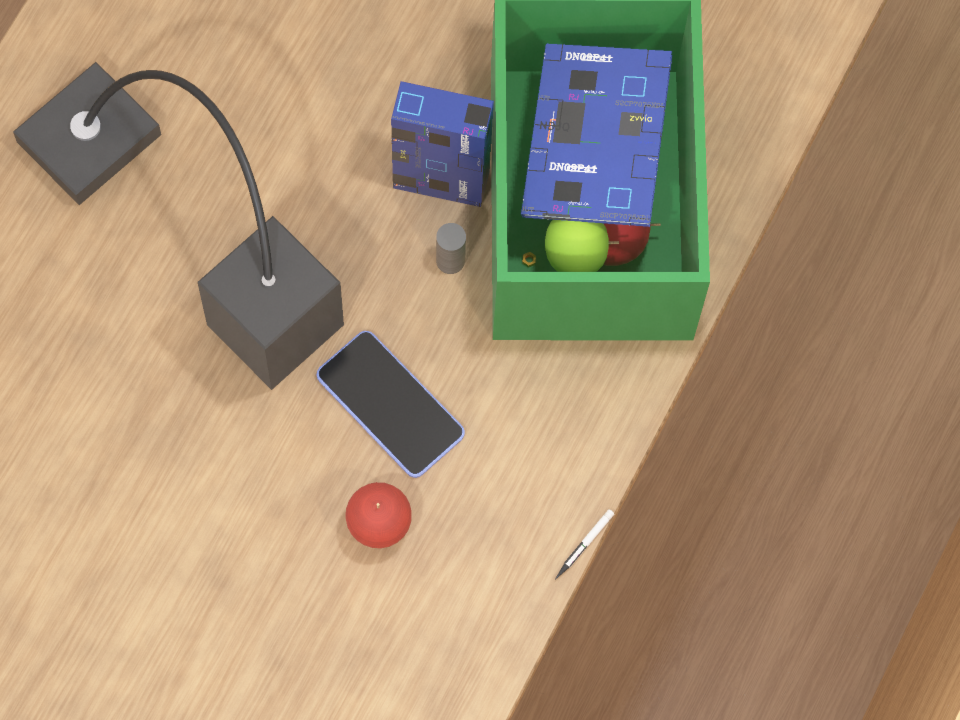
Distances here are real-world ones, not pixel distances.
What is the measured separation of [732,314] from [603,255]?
3.655 feet

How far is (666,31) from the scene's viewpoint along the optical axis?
278.2cm

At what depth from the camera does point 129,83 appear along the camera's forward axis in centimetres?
274.9

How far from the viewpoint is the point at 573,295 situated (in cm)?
265.8

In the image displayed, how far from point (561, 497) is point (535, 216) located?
27.6 centimetres

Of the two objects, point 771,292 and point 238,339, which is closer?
point 238,339

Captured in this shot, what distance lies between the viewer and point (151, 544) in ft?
8.890

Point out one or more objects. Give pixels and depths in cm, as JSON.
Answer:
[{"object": "cylinder", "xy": [450, 248], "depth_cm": 274.0}, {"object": "phone", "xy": [390, 404], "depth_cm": 275.1}]

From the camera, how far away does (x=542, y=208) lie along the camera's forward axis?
105.90 inches

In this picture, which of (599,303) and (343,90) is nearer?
(599,303)

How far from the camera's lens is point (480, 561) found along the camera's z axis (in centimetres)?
271.1

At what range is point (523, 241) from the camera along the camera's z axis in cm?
281.3

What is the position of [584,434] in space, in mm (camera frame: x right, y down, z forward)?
(103, 73, 2753)

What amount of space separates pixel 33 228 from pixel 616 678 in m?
1.166

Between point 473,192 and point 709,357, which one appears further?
point 709,357

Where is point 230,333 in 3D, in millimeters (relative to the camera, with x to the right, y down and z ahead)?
(-242, -26, 2715)

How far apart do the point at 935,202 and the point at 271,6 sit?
4.206 feet

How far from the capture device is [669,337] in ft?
9.111
